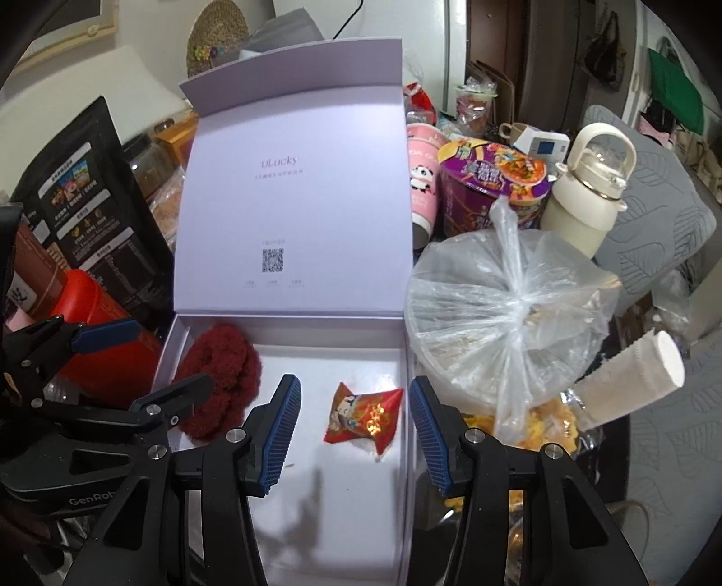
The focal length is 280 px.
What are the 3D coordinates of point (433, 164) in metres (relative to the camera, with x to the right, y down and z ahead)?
(0.096, -0.176, 0.299)

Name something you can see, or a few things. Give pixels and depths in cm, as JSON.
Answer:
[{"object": "red snack packet", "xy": [363, 413], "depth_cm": 19.2}, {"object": "open lilac box", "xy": [289, 519], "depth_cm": 17.7}]

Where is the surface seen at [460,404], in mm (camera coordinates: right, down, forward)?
(68, 62, 164)

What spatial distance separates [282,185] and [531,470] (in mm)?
247

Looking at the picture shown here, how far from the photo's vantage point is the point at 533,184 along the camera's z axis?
0.751 ft

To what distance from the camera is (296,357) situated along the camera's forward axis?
0.258m

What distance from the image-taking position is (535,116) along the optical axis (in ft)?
6.709

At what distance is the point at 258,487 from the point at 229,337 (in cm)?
18.4

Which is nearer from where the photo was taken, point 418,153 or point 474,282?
point 474,282

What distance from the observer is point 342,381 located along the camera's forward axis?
242mm

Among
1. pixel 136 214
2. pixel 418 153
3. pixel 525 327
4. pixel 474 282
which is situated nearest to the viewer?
pixel 525 327

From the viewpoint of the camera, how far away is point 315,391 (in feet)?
0.784

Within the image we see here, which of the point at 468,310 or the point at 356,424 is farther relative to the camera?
the point at 356,424

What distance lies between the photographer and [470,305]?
166 mm

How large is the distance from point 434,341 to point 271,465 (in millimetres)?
122

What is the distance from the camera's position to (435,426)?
8.5 cm

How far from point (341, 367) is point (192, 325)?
15.1cm

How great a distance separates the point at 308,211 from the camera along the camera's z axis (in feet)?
0.700
